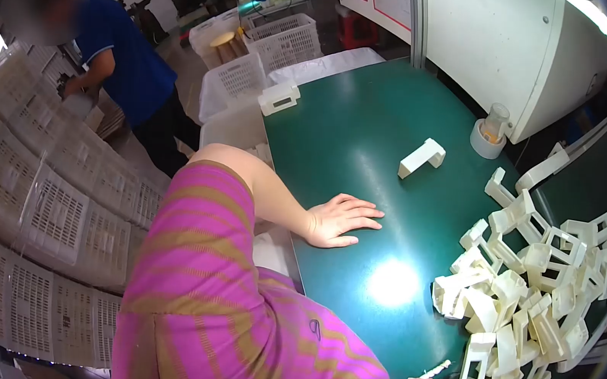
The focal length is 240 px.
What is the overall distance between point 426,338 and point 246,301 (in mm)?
370

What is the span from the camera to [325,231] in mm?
434

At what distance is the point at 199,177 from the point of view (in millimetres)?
203

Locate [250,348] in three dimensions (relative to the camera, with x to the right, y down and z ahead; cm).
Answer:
(-3.0, 9.6, 11.5)

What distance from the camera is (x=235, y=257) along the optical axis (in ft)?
0.512

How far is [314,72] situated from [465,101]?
0.697m

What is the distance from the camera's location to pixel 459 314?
28.4 cm

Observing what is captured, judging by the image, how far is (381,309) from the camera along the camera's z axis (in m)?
0.369

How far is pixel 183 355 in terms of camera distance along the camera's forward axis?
83 mm

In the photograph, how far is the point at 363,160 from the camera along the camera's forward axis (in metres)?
0.530

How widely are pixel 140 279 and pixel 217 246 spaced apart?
5.8 cm

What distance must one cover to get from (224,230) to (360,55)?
1.132 metres

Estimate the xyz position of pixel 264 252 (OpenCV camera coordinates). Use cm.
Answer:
(-9.4, 15.3, 54.9)

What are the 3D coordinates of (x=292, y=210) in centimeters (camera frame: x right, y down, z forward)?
(-1.8, 3.6, 39.5)

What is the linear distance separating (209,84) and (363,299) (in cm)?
130.3

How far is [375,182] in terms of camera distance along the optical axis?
1.632 ft

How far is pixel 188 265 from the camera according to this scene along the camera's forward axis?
0.125 meters
